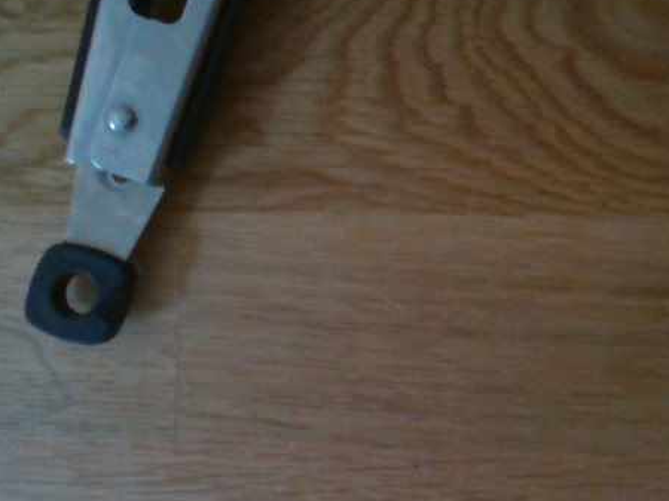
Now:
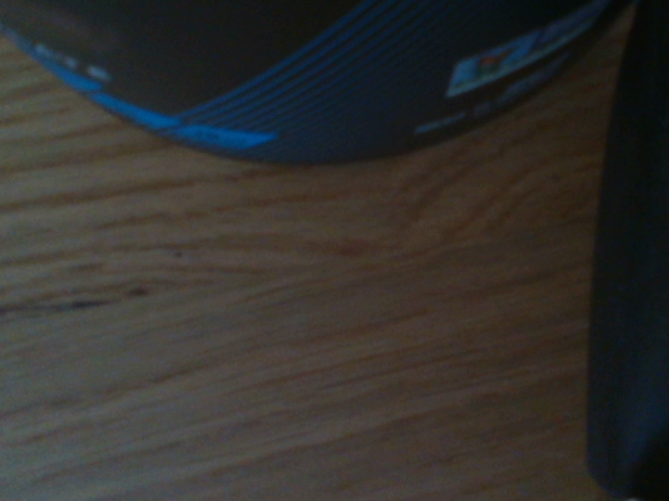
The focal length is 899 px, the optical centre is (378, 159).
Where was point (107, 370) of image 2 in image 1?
out of view
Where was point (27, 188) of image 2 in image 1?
out of view
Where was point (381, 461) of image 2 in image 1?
out of view
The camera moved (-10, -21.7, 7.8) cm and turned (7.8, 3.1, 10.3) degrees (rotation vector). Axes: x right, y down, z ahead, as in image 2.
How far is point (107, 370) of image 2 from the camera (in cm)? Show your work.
Same point in image 1: out of view, so can't triangulate
Depth ≈ 13.8 cm
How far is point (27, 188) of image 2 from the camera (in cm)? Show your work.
Same point in image 1: out of view, so can't triangulate
Depth ≈ 14.1 cm
